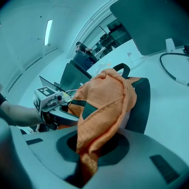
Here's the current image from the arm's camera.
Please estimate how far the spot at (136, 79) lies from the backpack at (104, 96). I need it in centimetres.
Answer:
approximately 16.4 cm
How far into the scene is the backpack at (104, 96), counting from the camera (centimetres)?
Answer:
approximately 7.6 cm
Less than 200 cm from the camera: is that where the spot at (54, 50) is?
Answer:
no
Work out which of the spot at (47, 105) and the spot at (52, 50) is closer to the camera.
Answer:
the spot at (47, 105)
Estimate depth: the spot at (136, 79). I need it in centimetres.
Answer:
approximately 16.3 cm
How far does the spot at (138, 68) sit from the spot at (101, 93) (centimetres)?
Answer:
approximately 22.9 cm
